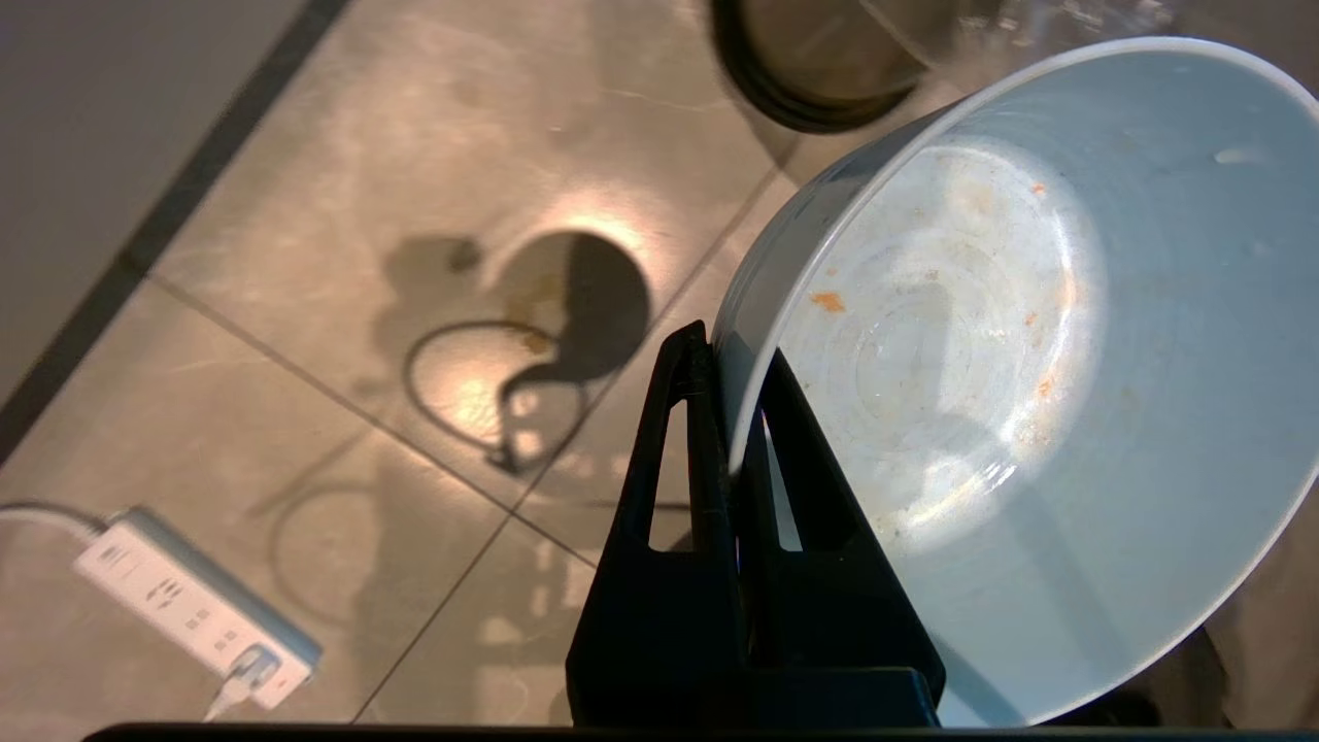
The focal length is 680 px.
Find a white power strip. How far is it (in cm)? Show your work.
Pixel: (139, 560)
Edges: (101, 533), (285, 698)
Size in pixels = √((285 − 101)² + (698 − 533)²) = 247 px
Physical size ≈ 20.4 cm
Depth = focal length × physical size / size in pixels = 680 × 20.4 / 247 = 56.2 cm
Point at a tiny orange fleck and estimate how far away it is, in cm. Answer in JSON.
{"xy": [836, 307], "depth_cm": 16.3}
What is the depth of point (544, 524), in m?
0.653
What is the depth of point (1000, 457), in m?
0.190
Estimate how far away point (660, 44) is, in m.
0.603
